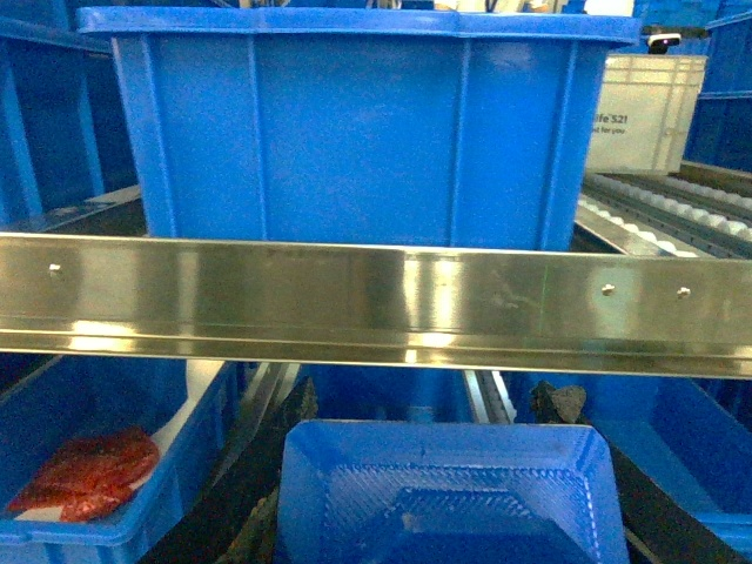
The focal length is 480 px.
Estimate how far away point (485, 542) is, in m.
0.06
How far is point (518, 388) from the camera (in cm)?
100.7
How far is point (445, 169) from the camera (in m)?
0.32
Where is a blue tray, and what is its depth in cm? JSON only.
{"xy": [374, 492], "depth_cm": 6.2}
